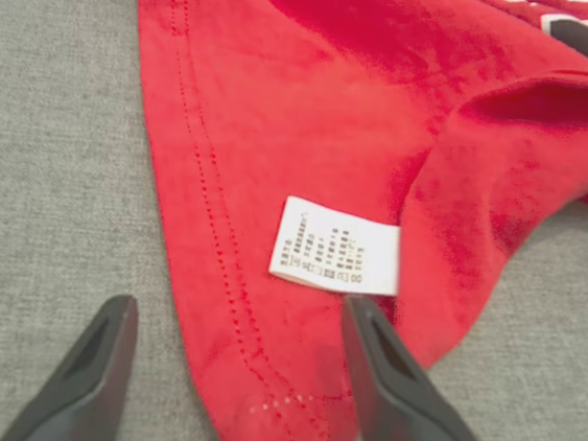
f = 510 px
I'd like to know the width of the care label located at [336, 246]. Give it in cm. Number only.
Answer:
3.1
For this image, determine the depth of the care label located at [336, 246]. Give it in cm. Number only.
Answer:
13.0
